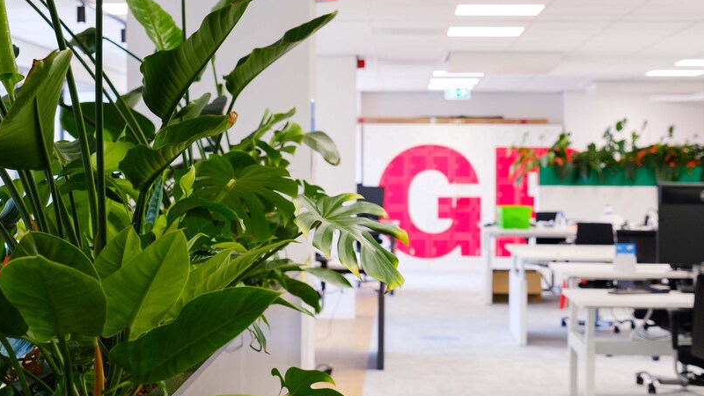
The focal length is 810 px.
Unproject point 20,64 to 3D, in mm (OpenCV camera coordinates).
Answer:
(-4269, -1720, 10220)

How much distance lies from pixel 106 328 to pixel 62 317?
92 millimetres

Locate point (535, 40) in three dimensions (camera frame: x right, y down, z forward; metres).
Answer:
(1.93, -1.65, 8.63)

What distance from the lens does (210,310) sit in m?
0.91

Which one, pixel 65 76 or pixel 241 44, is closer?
pixel 65 76

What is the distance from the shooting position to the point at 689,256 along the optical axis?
5107 mm

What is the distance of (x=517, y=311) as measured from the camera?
7.21 meters

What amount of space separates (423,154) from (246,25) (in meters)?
8.42

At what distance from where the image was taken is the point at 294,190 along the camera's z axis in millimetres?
1662

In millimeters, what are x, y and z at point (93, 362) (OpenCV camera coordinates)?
(-389, 247, 1195)

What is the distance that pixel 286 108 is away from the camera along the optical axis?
17.0 feet

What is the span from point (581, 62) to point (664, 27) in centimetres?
242

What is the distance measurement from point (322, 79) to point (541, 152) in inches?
193

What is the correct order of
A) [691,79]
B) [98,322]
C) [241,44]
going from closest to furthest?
[98,322] → [241,44] → [691,79]

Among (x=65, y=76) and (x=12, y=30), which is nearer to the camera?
(x=65, y=76)

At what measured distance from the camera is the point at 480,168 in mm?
13317

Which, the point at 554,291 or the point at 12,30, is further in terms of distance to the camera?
the point at 554,291

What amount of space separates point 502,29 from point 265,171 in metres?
6.67

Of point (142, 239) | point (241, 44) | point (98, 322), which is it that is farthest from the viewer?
point (241, 44)

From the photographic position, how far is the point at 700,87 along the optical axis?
39.8 ft

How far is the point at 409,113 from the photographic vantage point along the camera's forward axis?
1407 centimetres

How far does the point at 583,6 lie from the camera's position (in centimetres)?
694

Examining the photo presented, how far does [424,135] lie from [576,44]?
4594mm
